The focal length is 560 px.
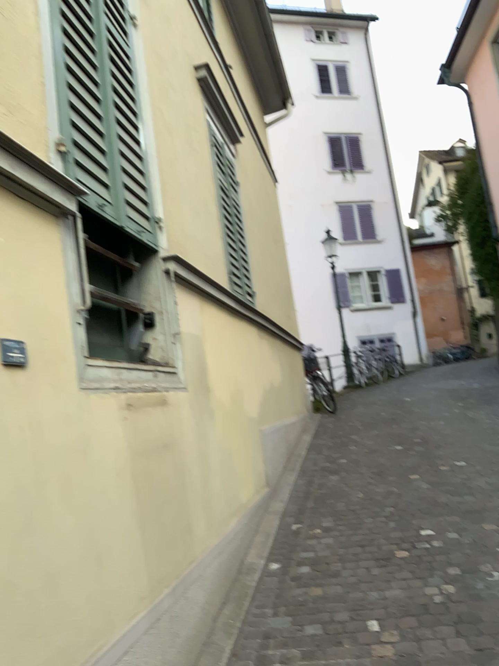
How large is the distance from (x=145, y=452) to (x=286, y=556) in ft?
5.46

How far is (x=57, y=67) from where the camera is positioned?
2297 millimetres

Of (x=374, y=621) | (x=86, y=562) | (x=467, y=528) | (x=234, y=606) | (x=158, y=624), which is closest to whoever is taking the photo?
(x=86, y=562)

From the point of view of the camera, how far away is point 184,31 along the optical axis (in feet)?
15.5

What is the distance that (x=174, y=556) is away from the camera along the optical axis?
100 inches

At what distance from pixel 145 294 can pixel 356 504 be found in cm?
248

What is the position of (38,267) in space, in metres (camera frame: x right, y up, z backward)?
(-0.72, 0.21, -1.90)

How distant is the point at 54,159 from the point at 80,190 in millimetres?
235

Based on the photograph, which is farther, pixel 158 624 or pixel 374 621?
pixel 374 621

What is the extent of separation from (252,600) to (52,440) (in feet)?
6.29

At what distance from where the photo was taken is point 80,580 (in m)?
1.77

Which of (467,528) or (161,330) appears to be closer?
(161,330)

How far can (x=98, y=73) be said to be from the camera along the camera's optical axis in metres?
2.75

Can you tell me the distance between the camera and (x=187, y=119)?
4312 millimetres

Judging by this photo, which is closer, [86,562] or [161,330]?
[86,562]

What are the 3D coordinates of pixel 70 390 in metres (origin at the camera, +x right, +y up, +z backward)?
(-0.63, -0.21, -1.94)

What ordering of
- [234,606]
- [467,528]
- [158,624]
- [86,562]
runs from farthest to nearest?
[467,528], [234,606], [158,624], [86,562]

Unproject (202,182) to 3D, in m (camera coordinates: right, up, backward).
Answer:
(-0.38, 1.19, -4.44)

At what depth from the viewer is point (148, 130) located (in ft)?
10.8

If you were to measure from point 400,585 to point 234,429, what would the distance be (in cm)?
156

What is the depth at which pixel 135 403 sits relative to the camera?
246 cm

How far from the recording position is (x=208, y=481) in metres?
3.27

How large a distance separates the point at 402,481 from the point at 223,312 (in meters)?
2.14
